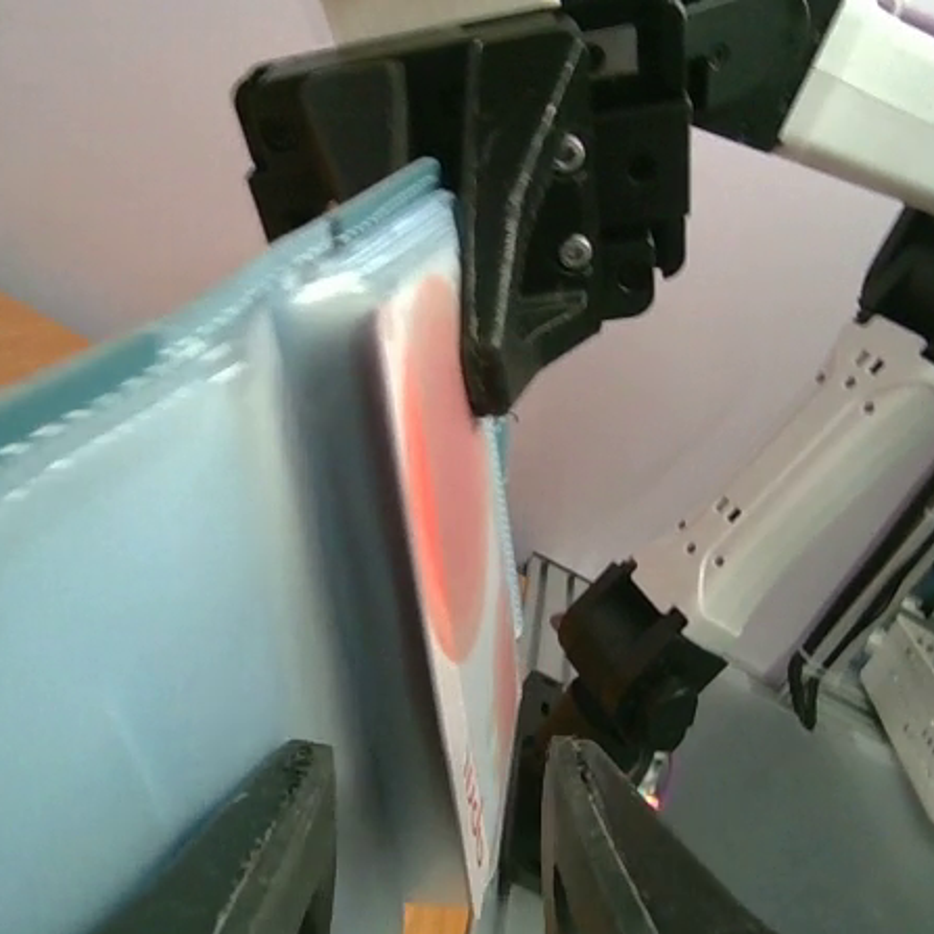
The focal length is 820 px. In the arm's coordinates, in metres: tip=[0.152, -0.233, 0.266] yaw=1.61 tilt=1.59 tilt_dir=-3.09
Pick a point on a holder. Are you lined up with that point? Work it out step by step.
Holder: pixel (84, 627)
Where the gripper would land, going straight down: (366, 899)
Error right in the image ≈ -0.040 m
Error up in the image ≈ -0.020 m (measured in the arm's xy plane; from this camera angle, the point appears above the landing spot)
Image right, in the arm's axes = (cos(yaw), sin(yaw)) = (cos(1.61), sin(1.61)) = (-0.039, 0.999)
Image up, in the arm's axes = (-sin(yaw), cos(yaw)) = (-0.999, -0.039)
Move = error right × image right + error up × image up = -0.040 × (-0.039, 0.999) + (-0.020) × (-0.999, -0.039) = (0.022, -0.039) m
Target = tip + move = (0.152, -0.233) + (0.022, -0.039) = (0.174, -0.272) m
Distance to move = √(0.022² + (-0.039)²) = 0.045 m
Lined up (within 0.02 m)? 0.045 ≥ 0.02, so no
